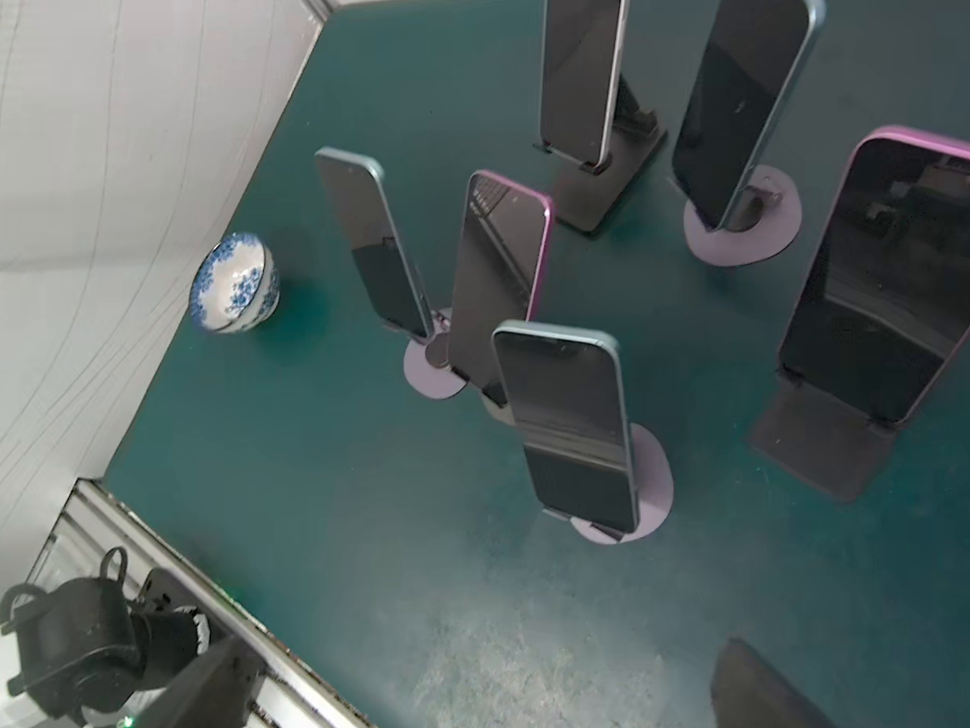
**Question:** Measuring x from the photo's centre, increasing to the right, is the lilac round-based phone stand at pixel [654, 475]'s horizontal error positive or negative? Return JSON.
**Answer:** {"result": "positive"}

**Question:** Which way does the purple phone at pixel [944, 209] travel if it's shoved outward, away from the photo's middle, right or left? Return JSON.
**Answer:** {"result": "right"}

**Question:** In a 1x2 grid whose cells are indexed by decreasing x, which cell contains the grey stand at pixel [812, 433], column 1 or column 0? Return JSON.
**Answer:** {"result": "column 0"}

